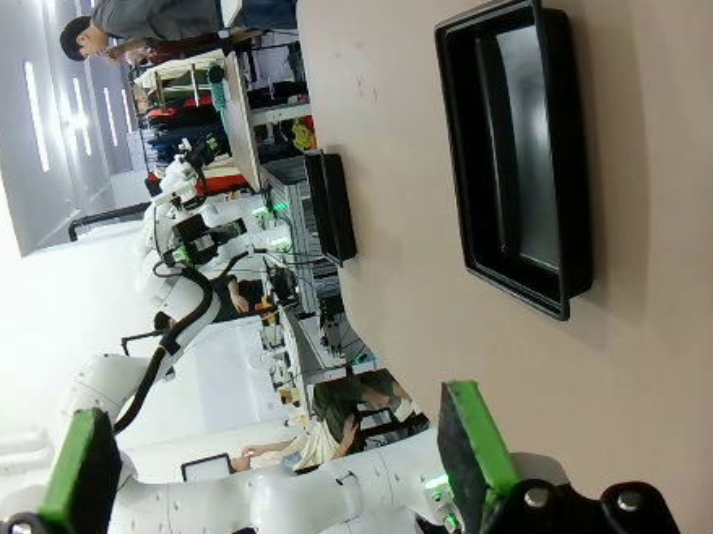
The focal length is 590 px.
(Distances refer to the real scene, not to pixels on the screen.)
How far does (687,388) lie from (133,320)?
4.524 metres

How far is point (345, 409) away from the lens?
3007 millimetres

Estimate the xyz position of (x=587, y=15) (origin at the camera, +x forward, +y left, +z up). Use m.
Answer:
(0.288, -0.130, 0.137)

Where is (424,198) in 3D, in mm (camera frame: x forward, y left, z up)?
(592, -70, 69)

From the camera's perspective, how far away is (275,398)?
274.3 cm

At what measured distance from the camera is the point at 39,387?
4.253 m

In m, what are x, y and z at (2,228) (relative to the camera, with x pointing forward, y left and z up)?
(3.874, 2.666, 0.289)

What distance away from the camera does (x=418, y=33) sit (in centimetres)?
51.0

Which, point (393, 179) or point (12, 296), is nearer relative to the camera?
point (393, 179)

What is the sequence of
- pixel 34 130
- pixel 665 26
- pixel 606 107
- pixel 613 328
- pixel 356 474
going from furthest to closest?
pixel 34 130, pixel 356 474, pixel 613 328, pixel 606 107, pixel 665 26

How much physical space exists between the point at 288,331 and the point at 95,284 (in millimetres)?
2242

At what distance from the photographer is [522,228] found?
1.365 feet

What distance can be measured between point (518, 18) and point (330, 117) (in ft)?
1.939

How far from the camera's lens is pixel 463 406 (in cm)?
13.0

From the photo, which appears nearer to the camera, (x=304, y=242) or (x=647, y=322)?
(x=647, y=322)

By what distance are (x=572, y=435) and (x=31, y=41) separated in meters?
5.706

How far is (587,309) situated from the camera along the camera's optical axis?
0.358 m

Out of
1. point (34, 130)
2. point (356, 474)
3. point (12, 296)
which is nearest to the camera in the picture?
point (356, 474)

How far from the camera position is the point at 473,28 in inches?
14.74

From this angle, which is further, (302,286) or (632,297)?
(302,286)

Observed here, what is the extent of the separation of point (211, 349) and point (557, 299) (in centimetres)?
256.2

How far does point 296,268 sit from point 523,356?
7.217 ft

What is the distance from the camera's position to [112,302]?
427.9cm
